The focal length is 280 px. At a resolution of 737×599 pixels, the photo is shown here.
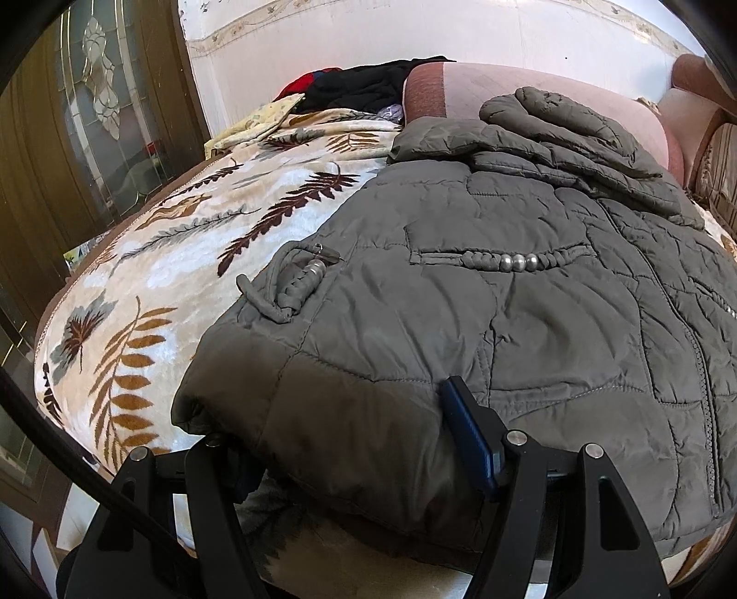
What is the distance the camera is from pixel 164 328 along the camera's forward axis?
0.599ft

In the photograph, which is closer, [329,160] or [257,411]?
[257,411]

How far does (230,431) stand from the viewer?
0.262 feet

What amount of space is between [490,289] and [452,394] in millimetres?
78

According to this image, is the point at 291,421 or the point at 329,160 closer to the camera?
the point at 291,421

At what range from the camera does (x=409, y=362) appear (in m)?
0.111

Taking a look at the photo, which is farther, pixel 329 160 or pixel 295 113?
pixel 295 113

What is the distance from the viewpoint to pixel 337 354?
4.16 inches

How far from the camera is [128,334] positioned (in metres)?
0.184

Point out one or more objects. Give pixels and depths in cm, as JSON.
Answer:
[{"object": "leaf-patterned fleece blanket", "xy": [152, 286], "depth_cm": 23.1}, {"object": "grey quilted padded jacket", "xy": [506, 322], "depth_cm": 12.8}]

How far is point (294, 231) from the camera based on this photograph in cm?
24.0

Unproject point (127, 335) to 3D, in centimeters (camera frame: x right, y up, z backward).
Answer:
(-21.1, -2.5, -18.3)

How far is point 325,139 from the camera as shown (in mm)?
514

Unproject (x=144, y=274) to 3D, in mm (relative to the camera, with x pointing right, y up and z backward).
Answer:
(-256, 39, -252)

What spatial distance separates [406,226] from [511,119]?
0.265 m

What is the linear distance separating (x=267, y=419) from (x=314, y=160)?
0.487 m

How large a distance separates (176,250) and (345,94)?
0.650 m

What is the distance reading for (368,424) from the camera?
0.085 m
